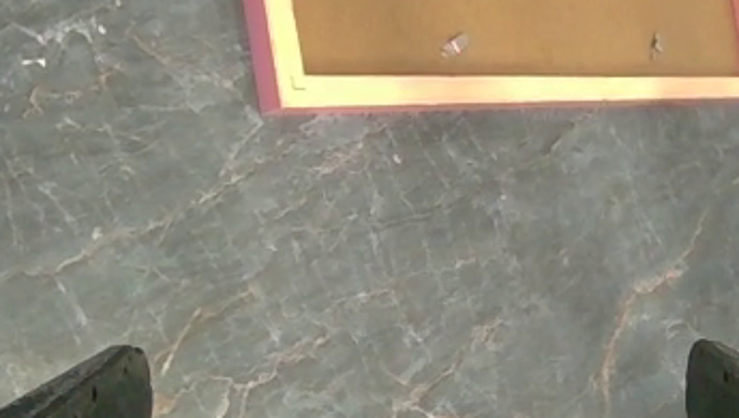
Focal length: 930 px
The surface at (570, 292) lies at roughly 57 cm from the camera.
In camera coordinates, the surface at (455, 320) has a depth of 51 cm.
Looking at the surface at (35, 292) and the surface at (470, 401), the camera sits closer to the surface at (35, 292).
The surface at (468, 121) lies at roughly 53 cm from the camera.
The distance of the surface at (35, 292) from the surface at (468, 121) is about 26 cm.
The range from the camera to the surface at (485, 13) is 55 cm.
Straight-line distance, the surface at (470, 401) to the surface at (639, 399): 15 cm.
